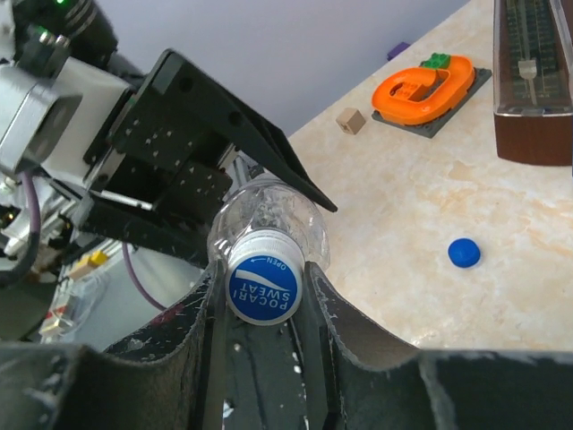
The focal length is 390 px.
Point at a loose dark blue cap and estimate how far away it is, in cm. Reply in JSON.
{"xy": [462, 253], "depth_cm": 40.1}
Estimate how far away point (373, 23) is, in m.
0.73
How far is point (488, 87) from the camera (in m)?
0.53
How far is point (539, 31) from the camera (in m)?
0.33
